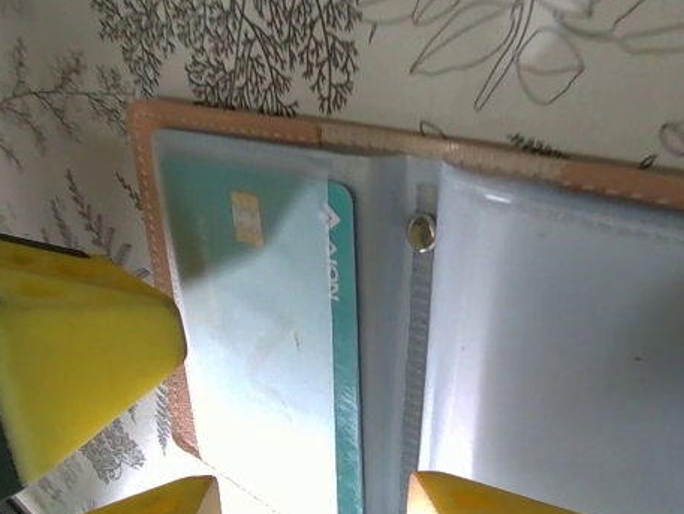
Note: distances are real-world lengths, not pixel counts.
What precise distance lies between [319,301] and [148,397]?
109 millimetres

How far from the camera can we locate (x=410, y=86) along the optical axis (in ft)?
0.318

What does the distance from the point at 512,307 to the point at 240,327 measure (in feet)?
0.218

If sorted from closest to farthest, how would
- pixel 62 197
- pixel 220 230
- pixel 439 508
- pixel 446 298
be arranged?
pixel 439 508
pixel 446 298
pixel 220 230
pixel 62 197

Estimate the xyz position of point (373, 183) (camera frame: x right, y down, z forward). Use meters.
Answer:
(0.005, -0.012, 0.100)

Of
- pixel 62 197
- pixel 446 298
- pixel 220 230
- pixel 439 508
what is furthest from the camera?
pixel 62 197

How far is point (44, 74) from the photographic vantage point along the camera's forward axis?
0.167m

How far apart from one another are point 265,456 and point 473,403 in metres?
0.070

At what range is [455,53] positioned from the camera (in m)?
0.091

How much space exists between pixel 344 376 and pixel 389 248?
3.1 cm

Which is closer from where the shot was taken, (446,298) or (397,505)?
(446,298)

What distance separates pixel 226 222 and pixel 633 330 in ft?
0.262

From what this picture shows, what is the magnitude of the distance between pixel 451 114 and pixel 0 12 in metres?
0.151

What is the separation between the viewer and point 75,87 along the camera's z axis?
159mm

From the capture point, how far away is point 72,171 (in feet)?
0.577

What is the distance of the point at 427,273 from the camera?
4.02 inches

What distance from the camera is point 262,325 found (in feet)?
0.426

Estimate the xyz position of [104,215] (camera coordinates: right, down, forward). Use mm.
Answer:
(-72, -13, 173)

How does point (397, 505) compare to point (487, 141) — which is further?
point (397, 505)

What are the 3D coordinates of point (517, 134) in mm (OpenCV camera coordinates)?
(26, -18, 89)

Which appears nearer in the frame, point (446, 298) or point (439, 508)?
point (439, 508)

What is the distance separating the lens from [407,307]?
0.355ft

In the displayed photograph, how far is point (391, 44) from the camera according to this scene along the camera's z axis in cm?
9.7
